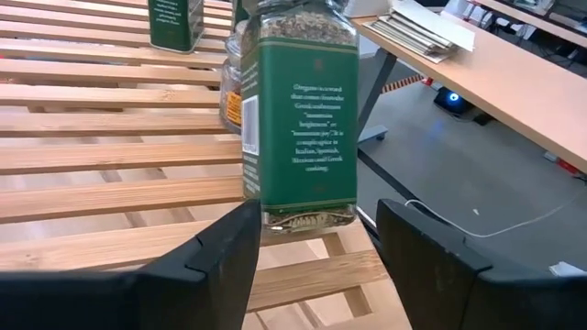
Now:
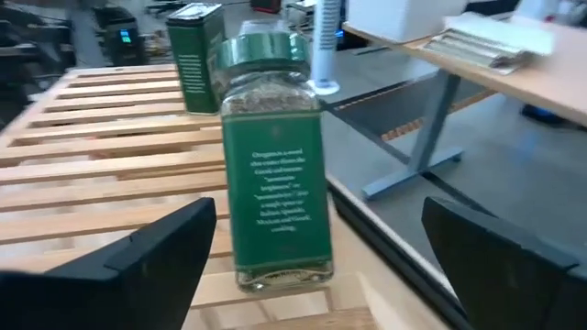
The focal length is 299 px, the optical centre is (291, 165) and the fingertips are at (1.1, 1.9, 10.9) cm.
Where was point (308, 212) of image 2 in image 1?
[341, 154]
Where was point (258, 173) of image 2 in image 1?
[298, 107]
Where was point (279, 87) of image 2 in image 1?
[321, 17]
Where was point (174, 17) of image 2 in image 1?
out of view
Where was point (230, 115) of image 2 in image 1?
[271, 38]
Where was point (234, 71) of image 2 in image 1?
out of view
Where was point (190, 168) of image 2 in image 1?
[164, 108]
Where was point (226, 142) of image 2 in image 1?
[262, 68]
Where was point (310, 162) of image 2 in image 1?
[347, 102]
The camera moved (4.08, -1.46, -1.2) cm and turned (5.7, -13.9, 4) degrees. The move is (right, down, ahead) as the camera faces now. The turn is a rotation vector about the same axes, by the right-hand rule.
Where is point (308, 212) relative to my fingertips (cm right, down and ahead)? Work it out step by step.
Match in image 1: (341, 154)
Lens distortion: small
Corrected for the turn = (341, 154) rotated by (-5.7, 13.9, -4) degrees = (421, 178)
Parallax in x = 421 - 308 = 113 px
Pixels from centre = 421 - 291 = 130 px
Depth = (focal length × move right - pixels from centre × move ahead) / parallax = (299 × 4.08 - 130 × (-1.2)) / 113 = (1219.92 - (-156)) / 113 = 1375.92 / 113 = 12.2 cm
Right of the camera = (x - centre x) × depth / focal length = (308 - 291) × 12.2 / 299 = 0.7 cm
Down from the camera = (y - centre y) × depth / focal length = (212 - 165) × 12.2 / 299 = 1.9 cm
From the fingertips = (right, down, depth) - fingertips = (0.7, 1.9, 12.2) - (1.1, 1.9, 10.9) = (-0.4, 0.0, 1.3) cm
Would closing now pinch that exact spot? maybe
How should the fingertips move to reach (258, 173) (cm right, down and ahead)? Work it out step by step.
Match in image 1: (298, 107)
Lens distortion: small
Corrected for the turn = (298, 107) rotated by (-5.7, 13.9, -4) degrees = (369, 133)
Parallax in x = 369 - 258 = 111 px
Pixels from centre = 369 - 291 = 78 px
Depth = (focal length × move right - pixels from centre × move ahead) / parallax = (299 × 4.08 - 78 × (-1.2)) / 111 = (1219.92 - (-93.6)) / 111 = 1313.52 / 111 = 11.8 cm
Right of the camera = (x - centre x) × depth / focal length = (258 - 291) × 11.8 / 299 = -1.3 cm
Down from the camera = (y - centre y) × depth / focal length = (173 - 165) × 11.8 / 299 = 0.3 cm
From the fingertips = (right, down, depth) - fingertips = (-1.3, 0.3, 11.8) - (1.1, 1.9, 10.9) = (-2.4, -1.6, 0.9) cm
Would closing now pinch that exact spot? maybe
